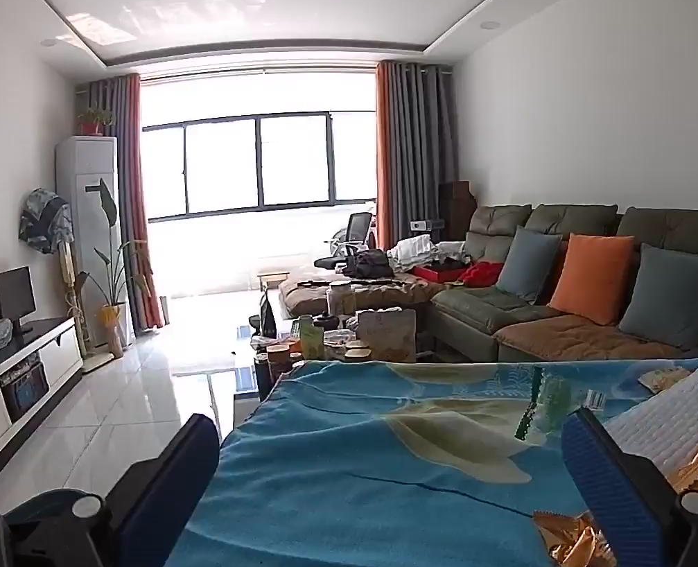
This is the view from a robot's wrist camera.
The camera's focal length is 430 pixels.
If you stretched a string from the point at <388, 164> straight to the point at <577, 38>, how long would it be (meters)? Digits only.
=> 1.94
How far away does the point at <311, 32> sit from the point where this was shot (meters)? Digits only.
=> 2.96
The point at <388, 164> — depth (meters)? Digits only.
=> 3.59
Which one's further back, the point at <396, 235> or the point at <577, 38>?
=> point at <396, 235>
i need the depth for the point at <277, 140>
In meters, please. Digits only.
=> 4.37
What is the depth value of the point at <252, 133> (meters)? Digits only.
=> 4.31
Range to the point at <480, 263> (meters)? Digits only.
=> 2.59
Measure the straight-line distance from the point at <396, 235> to the point at <480, 263>. In meters, please. Digits only.
=> 1.19
